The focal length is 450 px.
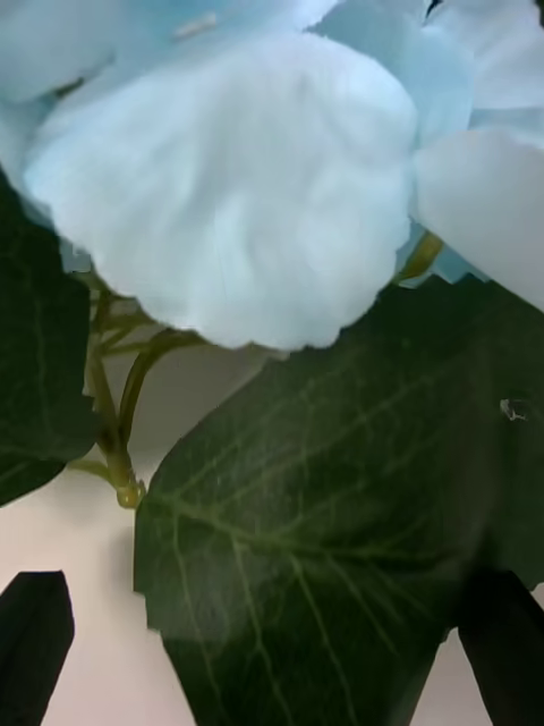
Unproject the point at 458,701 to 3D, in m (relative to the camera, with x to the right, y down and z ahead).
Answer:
(0.058, 0.104, 0.136)

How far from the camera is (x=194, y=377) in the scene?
116 mm

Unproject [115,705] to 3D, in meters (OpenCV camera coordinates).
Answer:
(-0.047, 0.104, 0.133)

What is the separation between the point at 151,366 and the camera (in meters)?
0.12

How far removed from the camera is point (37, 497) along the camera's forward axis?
121 mm

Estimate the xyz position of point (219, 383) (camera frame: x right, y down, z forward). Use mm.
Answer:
(-13, 5, 117)

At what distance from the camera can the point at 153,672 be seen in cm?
13.1

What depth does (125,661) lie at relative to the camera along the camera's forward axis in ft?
0.43

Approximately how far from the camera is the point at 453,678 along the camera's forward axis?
0.440 feet

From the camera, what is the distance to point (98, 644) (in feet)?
0.42

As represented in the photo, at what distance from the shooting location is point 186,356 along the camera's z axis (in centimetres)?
11.6

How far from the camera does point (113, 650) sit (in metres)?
0.13
